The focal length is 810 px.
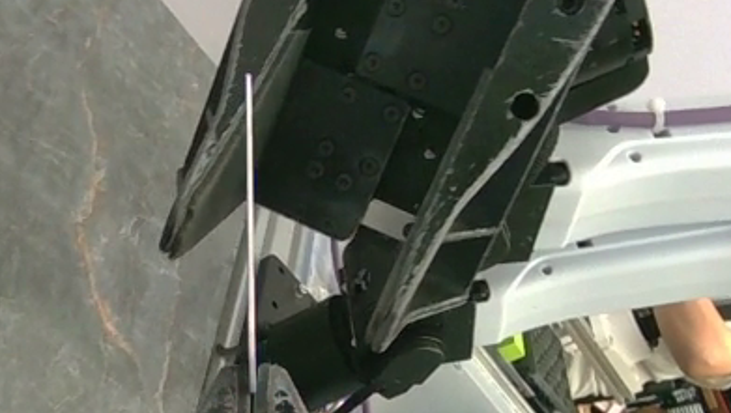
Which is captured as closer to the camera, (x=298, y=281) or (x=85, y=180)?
(x=85, y=180)

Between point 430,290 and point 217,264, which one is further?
point 217,264

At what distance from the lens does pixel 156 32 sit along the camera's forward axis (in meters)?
0.625

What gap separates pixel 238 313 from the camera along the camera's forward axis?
53.3 cm

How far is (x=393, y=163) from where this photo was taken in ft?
0.881

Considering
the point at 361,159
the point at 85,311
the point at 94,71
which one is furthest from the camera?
the point at 94,71

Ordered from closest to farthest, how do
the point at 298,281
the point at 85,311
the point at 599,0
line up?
1. the point at 599,0
2. the point at 85,311
3. the point at 298,281

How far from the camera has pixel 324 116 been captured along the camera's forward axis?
26.2 centimetres

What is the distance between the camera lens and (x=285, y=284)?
1.927 ft

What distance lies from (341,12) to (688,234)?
0.889 feet

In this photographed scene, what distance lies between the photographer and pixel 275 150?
0.265 m

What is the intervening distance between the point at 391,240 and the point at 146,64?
372 millimetres

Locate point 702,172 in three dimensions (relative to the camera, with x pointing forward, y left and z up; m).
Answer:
(0.405, -0.156, 0.015)

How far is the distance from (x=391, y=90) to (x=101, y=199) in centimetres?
26.2

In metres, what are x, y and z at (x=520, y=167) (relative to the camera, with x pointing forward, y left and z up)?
(0.250, -0.045, 0.011)

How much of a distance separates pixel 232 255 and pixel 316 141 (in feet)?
1.035

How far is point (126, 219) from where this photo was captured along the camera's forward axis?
18.63 inches

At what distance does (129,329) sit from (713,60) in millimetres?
543

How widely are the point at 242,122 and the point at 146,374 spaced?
0.252 meters

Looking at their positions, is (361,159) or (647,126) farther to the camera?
(647,126)

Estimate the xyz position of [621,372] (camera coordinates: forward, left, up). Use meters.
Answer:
(1.478, -0.449, -0.298)

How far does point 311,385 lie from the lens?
484 mm

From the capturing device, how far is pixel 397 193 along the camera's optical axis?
10.71 inches
